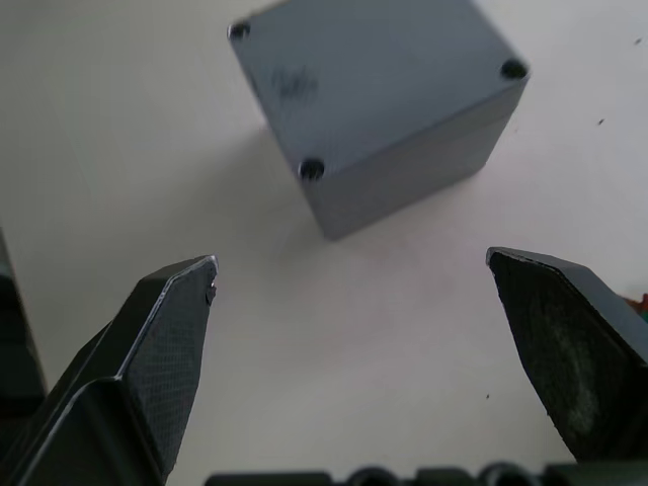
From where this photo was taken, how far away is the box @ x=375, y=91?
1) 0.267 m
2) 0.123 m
2
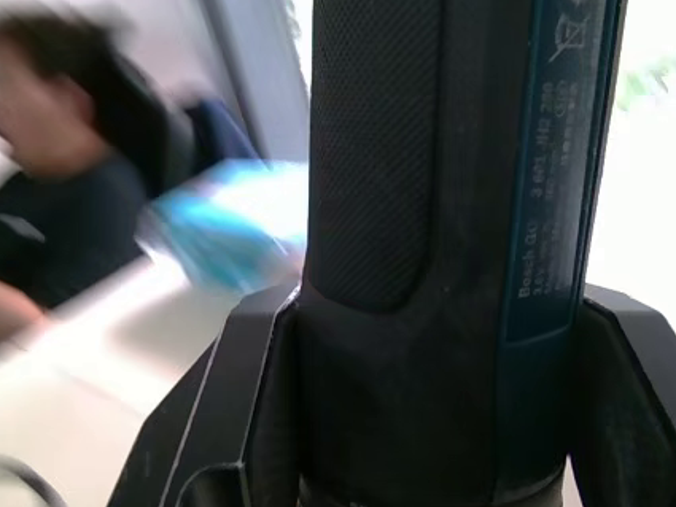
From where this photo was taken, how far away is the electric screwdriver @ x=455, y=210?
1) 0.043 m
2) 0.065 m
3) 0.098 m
2
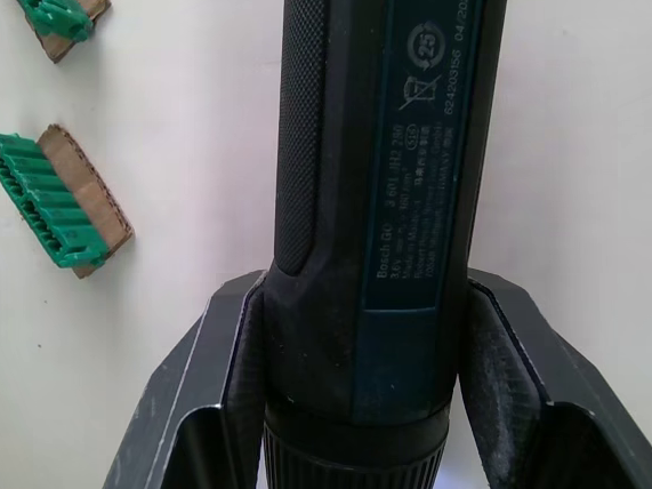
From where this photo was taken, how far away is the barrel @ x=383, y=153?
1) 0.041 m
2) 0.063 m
2
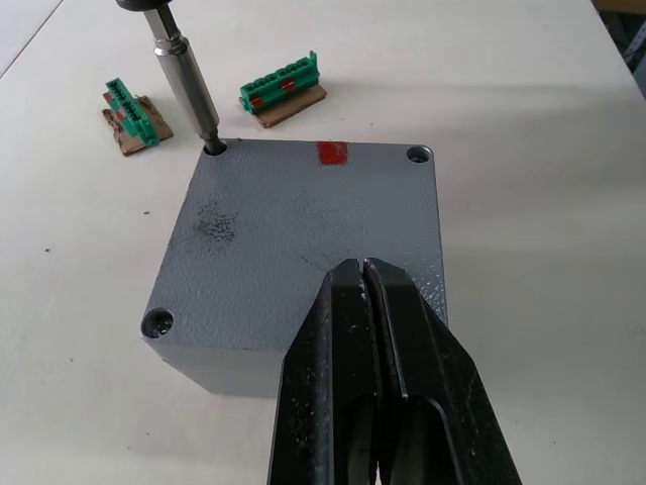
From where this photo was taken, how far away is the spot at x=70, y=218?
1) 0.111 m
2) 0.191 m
2
